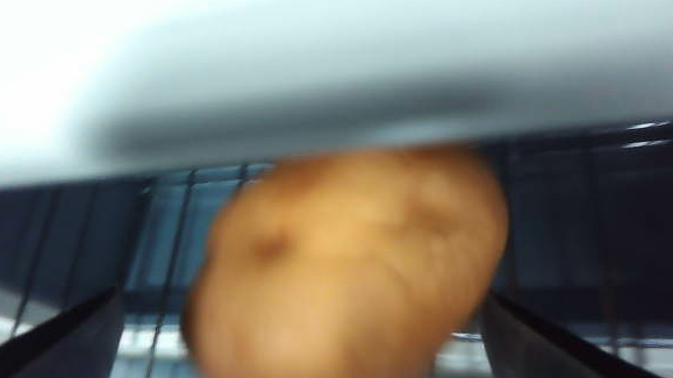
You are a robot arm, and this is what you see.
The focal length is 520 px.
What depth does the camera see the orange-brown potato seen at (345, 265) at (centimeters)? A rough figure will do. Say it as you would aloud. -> Ten centimetres
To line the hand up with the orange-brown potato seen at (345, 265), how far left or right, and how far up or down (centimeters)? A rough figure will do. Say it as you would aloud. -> Right: one centimetre; up: two centimetres
